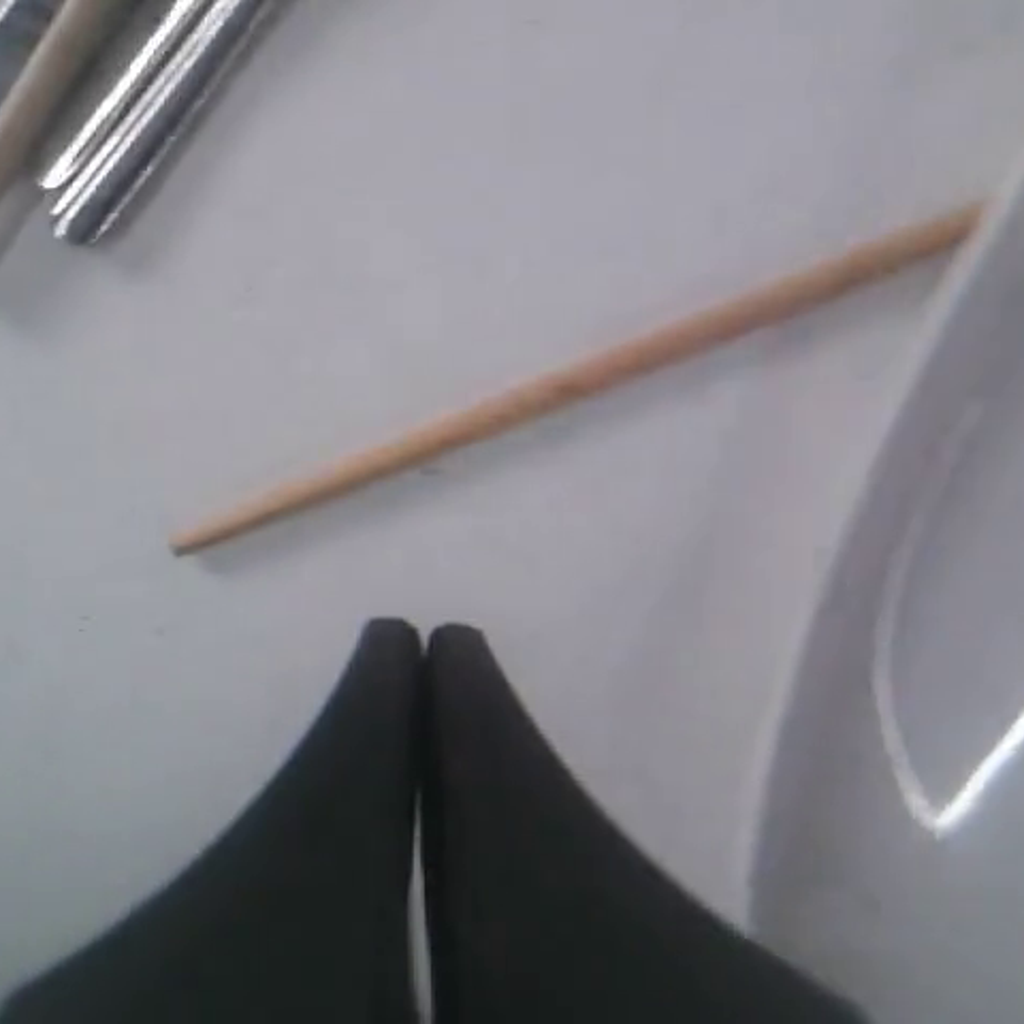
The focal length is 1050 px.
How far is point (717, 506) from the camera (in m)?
0.24
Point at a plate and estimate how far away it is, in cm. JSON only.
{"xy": [1014, 643], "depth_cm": 24.6}
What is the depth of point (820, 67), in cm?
23.0
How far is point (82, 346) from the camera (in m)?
0.22
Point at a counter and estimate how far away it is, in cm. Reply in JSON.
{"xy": [13, 728], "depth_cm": 23.2}
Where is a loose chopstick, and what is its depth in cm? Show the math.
Pixel: (577, 385)
Edges: (174, 549), (982, 216)
Size in pixels = sqrt((982 - 174)^2 + (549 - 216)^2) = 874 px
Physical size: about 19.1 cm
Distance from the camera = focal length * physical size / size in pixels = 1050 * 19.1 / 874 = 22.9 cm
